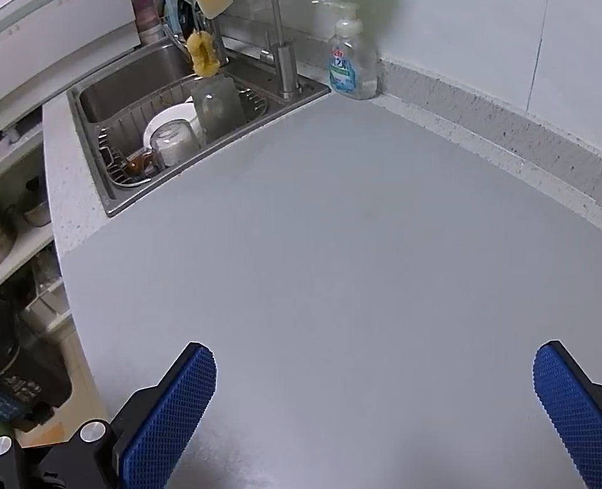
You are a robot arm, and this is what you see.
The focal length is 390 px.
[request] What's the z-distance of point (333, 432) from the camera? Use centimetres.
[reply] 26.5 cm
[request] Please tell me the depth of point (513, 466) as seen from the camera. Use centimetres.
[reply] 21.4 cm
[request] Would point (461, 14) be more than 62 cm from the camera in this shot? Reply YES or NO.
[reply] NO
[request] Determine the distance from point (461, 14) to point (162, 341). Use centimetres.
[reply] 49.4 cm
